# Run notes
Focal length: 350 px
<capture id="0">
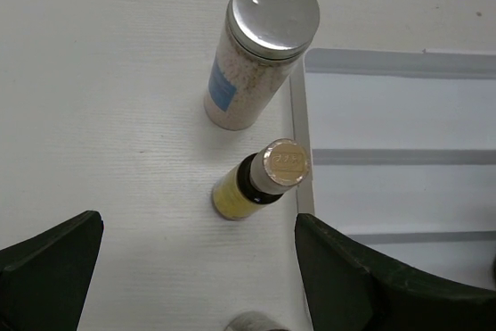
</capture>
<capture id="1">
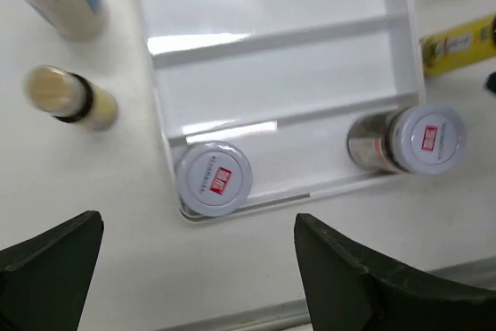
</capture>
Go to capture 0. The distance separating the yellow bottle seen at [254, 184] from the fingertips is 3.0 inches.
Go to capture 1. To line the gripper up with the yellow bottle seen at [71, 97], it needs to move 3.1 inches to the left.
